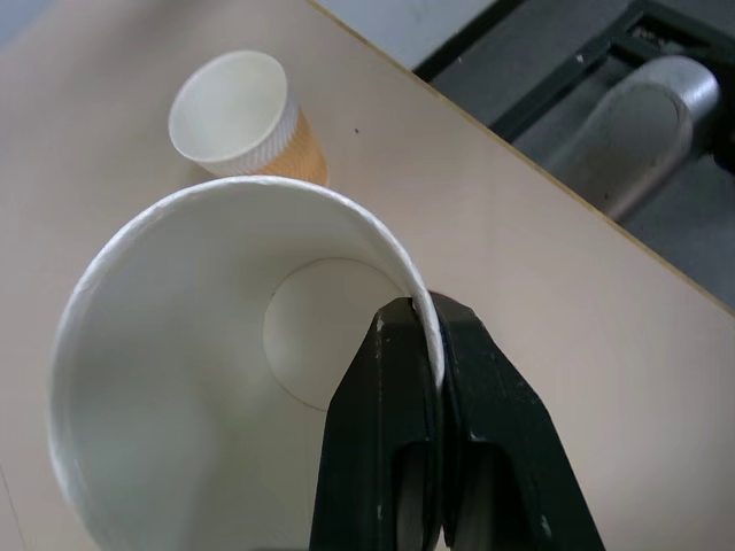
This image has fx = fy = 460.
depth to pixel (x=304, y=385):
14.6 centimetres
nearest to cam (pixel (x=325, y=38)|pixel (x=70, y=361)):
pixel (x=70, y=361)
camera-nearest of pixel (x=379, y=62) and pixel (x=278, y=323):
pixel (x=278, y=323)
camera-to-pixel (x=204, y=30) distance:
39.2 centimetres
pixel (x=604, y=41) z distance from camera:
90.0 centimetres
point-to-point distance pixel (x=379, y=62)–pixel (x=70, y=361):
30.4 centimetres
